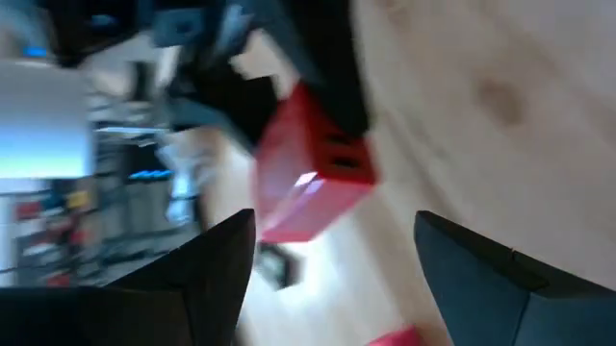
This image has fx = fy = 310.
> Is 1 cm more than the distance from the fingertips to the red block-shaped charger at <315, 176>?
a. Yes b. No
b. No
